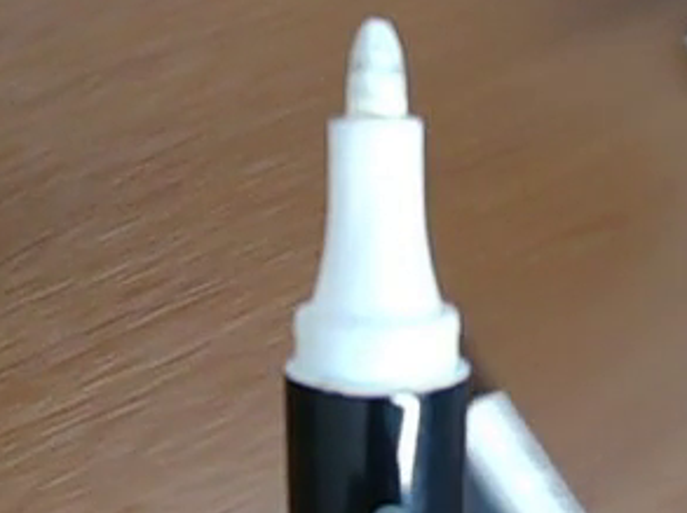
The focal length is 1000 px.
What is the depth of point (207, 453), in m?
0.231
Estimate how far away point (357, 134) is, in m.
0.073
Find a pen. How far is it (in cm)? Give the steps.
Position in the image: (373, 373)
Edges: (287, 434), (465, 434)
Apparent size = 465 - 287 = 178 px
Real size ~ 1.3 cm
Distance = focal length * real size / apparent size = 1000 * 1.3 / 178 = 7.3 cm
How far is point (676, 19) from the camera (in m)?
0.338
